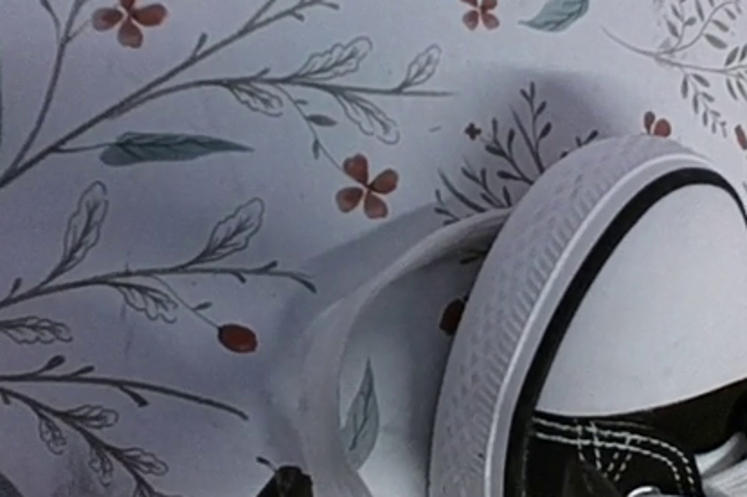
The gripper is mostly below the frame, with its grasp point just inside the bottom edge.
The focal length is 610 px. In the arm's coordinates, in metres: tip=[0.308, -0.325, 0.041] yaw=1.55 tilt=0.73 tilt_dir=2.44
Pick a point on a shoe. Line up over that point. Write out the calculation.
Shoe: at (609, 353)
Where the gripper would land: (356, 437)
Error right in the image ≈ 0.038 m
Error up in the image ≈ 0.021 m
Image right, in the arm's axes = (cos(yaw), sin(yaw)) = (cos(1.55), sin(1.55)) = (0.021, 1.000)
Image up, in the arm's axes = (-sin(yaw), cos(yaw)) = (-1.000, 0.021)
Move = error right × image right + error up × image up = 0.038 × (0.021, 1.000) + 0.021 × (-1.000, 0.021) = (-0.020, 0.038) m
Target = tip + move = (0.308, -0.325) + (-0.020, 0.038) = (0.288, -0.287) m
Distance to move = √((-0.020)² + 0.038²) = 0.043 m
Lined up to begin with (within 0.02 m)? 0.043 ≥ 0.02, so no
